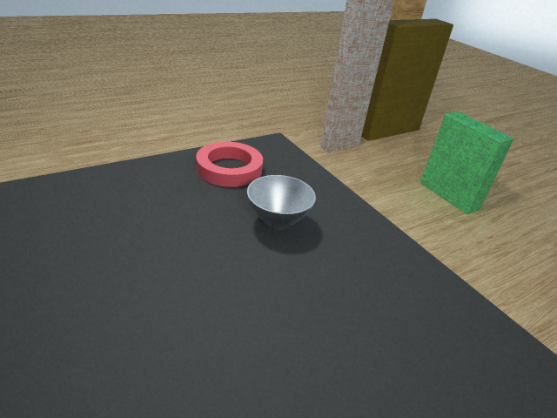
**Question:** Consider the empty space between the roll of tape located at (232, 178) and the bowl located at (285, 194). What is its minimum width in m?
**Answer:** 0.066

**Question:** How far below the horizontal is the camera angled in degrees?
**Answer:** 36

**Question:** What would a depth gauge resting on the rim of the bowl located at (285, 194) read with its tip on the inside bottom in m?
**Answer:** 0.048

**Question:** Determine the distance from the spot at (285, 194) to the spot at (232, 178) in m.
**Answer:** 0.099

